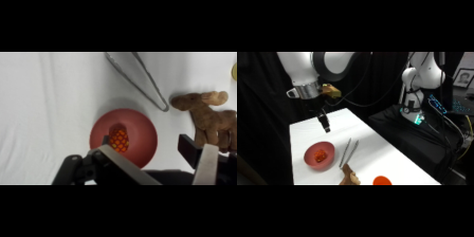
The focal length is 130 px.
**Please compute the straight-line distance between the bowl at (144, 132) and the surface at (131, 133). Answer in inches.**
Straight line: 1.5 inches.

**Give an estimate of the distance between the bumpy red ball at (120, 139) and the brown plush animal at (209, 117). Answer in inches.**
Roughly 9.3 inches.

**I'd like the distance from the camera to the bumpy red ball at (120, 139). Answer in inches.**
13.2 inches.

**How far off is the surface at (123, 94) from the surface at (112, 60)? Answer in inches.**
~3.7 inches

**How far apart are the surface at (210, 57) and the surface at (157, 62) in real space, point to point? Answer in inches.**
Roughly 5.7 inches in a straight line.

**Tell me how far into the scene the bowl at (144, 132) sits, measured from the camera. Answer in inches.**
It's 14.5 inches away.

**Estimate the distance between the camera and the surface at (38, 61). Answer in inches.**
I'd say 13.5 inches.

